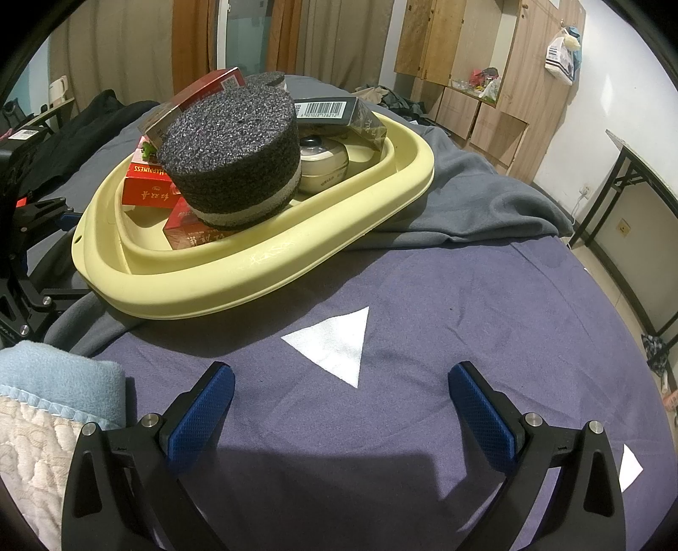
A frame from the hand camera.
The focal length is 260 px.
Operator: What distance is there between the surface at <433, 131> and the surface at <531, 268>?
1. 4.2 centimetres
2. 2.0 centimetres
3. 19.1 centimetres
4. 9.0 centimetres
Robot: 3. 19.1 centimetres
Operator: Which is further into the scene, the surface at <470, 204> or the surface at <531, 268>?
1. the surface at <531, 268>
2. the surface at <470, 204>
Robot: 2. the surface at <470, 204>
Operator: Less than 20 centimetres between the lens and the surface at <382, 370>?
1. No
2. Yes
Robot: 2. Yes
